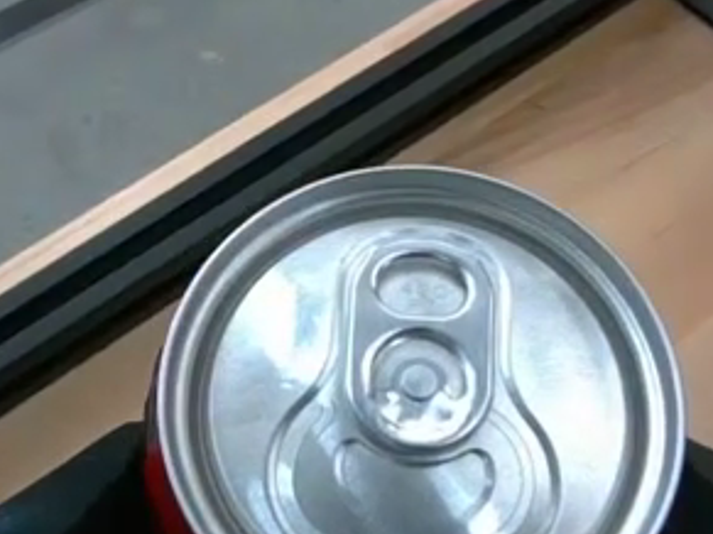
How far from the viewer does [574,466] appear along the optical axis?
76 millimetres

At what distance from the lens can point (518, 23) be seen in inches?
9.93

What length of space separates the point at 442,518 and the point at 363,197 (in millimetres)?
36

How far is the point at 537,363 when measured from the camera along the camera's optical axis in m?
0.08

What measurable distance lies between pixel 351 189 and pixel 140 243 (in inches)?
5.35

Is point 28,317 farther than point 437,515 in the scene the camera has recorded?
Yes

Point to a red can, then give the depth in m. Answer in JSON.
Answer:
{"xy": [422, 415], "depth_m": 0.076}

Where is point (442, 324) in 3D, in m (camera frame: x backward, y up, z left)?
(-0.080, -0.006, -0.009)

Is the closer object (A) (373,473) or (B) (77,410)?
(A) (373,473)

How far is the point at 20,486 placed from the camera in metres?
0.19

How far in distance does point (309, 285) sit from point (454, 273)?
0.01m

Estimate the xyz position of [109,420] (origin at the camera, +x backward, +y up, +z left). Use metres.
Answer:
(-0.202, -0.040, 0.065)

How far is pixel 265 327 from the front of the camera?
8.3 cm

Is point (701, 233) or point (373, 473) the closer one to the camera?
point (373, 473)

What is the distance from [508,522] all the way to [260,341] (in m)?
0.03

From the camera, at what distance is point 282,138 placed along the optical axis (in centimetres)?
23.0

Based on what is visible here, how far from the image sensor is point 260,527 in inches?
2.87

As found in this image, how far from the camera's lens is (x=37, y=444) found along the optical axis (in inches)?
7.83
